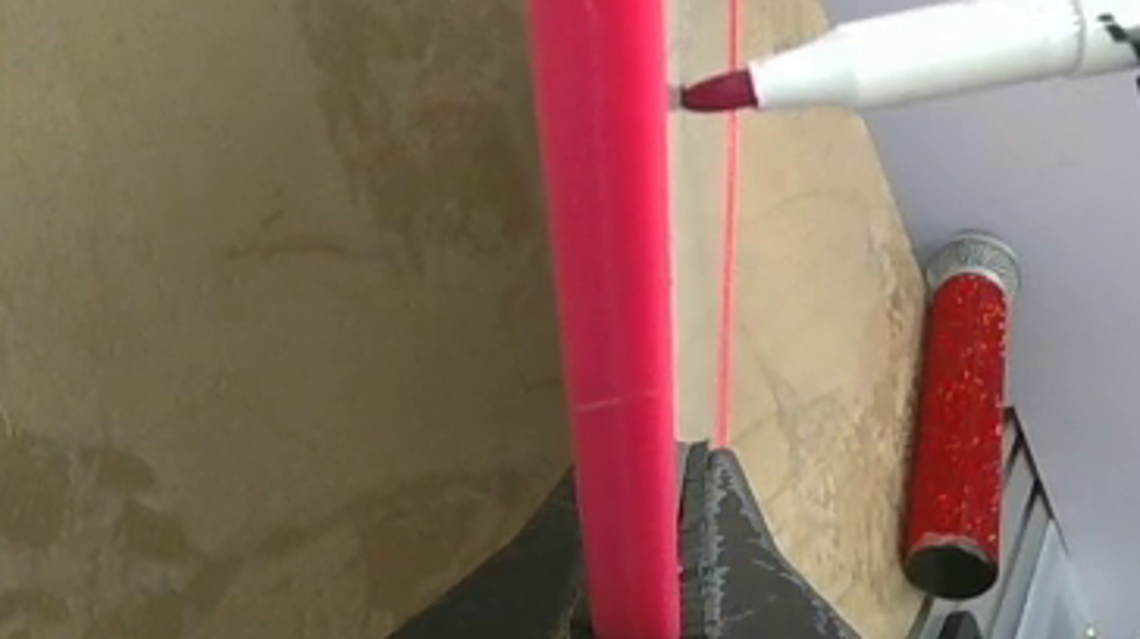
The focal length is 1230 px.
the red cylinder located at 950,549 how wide 3.8 centimetres or so.
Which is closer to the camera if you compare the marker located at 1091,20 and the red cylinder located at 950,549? That would be the marker.
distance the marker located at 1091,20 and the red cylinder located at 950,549 About 43.6 centimetres.
